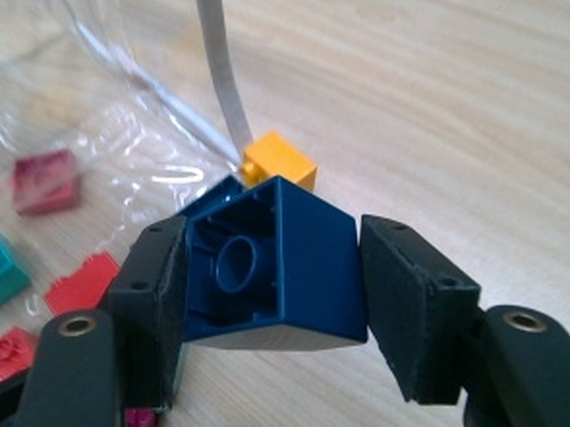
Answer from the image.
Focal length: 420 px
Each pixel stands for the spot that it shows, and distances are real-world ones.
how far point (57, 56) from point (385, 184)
approx. 24.1 centimetres
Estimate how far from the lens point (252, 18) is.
approx. 30.5 centimetres
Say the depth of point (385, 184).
approx. 23.1 centimetres
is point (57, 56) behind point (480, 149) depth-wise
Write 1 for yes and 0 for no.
1
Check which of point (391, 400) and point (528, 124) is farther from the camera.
point (528, 124)
